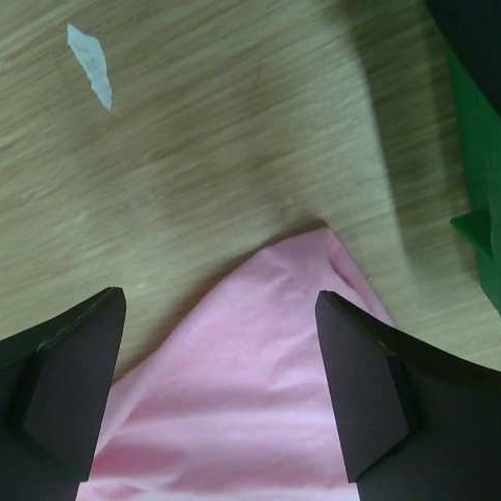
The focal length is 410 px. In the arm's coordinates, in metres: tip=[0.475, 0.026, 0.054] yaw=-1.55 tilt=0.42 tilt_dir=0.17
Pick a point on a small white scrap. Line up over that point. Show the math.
Small white scrap: at (85, 46)
Where the gripper would land: (224, 253)
Offset right in the image ~ -0.050 m
Offset up in the image ~ 0.083 m
Image right, in the arm's axes = (cos(yaw), sin(yaw)) = (cos(-1.55), sin(-1.55)) = (0.021, -1.000)
Image up, in the arm's axes = (-sin(yaw), cos(yaw)) = (1.000, 0.021)
Move = offset right * image right + offset up * image up = -0.050 * (0.021, -1.000) + 0.083 * (1.000, 0.021) = (0.082, 0.052) m
Goal = tip + move = (0.475, 0.026) + (0.082, 0.052) = (0.557, 0.078) m
Distance to move = sqrt(0.082**2 + 0.052**2) = 0.097 m
Lined up already (within 0.02 m)? 0.097 >= 0.02, so no
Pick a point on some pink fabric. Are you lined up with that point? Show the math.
Pink fabric: at (221, 416)
Where the gripper would land: (224, 253)
Offset right in the image ~ -0.001 m
Offset up in the image ~ -0.107 m
Image right, in the arm's axes = (cos(yaw), sin(yaw)) = (cos(-1.55), sin(-1.55)) = (0.021, -1.000)
Image up, in the arm's axes = (-sin(yaw), cos(yaw)) = (1.000, 0.021)
Move = offset right * image right + offset up * image up = -0.001 * (0.021, -1.000) + (-0.107) * (1.000, 0.021) = (-0.107, -0.001) m
Goal = tip + move = (0.475, 0.026) + (-0.107, -0.001) = (0.368, 0.025) m
Distance to move = sqrt((-0.107)**2 + (-0.001)**2) = 0.107 m
Lined up (within 0.02 m)? 0.107 >= 0.02, so no
